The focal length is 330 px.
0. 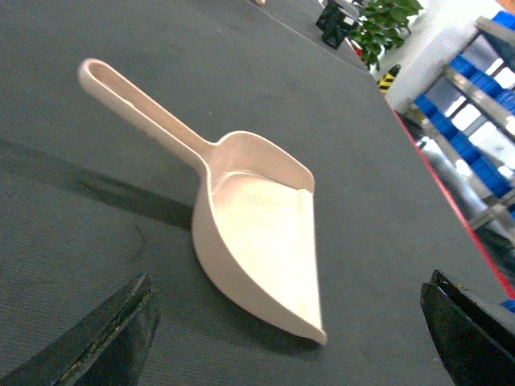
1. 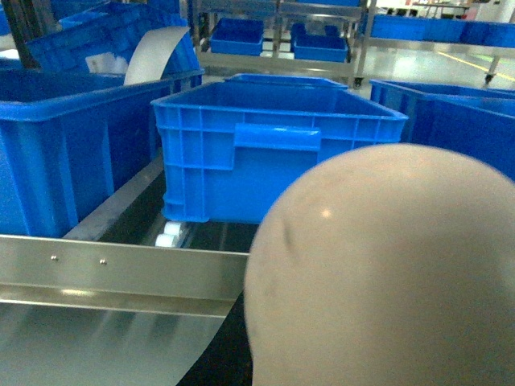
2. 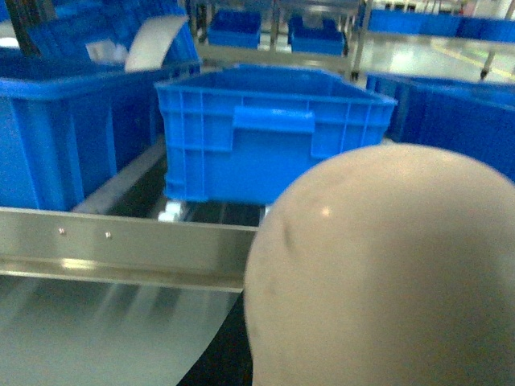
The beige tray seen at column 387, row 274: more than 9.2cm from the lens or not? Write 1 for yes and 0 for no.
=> 0
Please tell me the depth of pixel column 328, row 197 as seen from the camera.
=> It's about 7.5cm away.
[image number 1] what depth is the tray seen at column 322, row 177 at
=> 7.9cm from the camera.
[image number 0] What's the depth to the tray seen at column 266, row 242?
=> Depth: 36.7cm.
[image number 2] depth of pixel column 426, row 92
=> It's about 77.3cm away.
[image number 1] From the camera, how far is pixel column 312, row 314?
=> I'd say 6.7cm.
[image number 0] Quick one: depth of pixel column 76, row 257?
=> 25.3cm from the camera.
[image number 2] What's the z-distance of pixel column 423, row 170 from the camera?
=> I'd estimate 7.4cm.
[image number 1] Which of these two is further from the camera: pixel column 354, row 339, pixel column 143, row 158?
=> Pixel column 143, row 158 is the more distant one.
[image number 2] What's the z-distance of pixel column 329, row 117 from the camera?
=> The depth is 42.8cm.
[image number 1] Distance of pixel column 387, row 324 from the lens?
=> The depth is 6.1cm.
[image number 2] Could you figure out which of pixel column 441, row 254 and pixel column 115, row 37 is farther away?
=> I think pixel column 115, row 37.
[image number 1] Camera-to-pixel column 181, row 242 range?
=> 46.7cm, roughly.
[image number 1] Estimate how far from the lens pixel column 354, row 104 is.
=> Pixel column 354, row 104 sits about 60.1cm away.
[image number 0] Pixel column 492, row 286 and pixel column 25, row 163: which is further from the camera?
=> Pixel column 492, row 286, by depth.
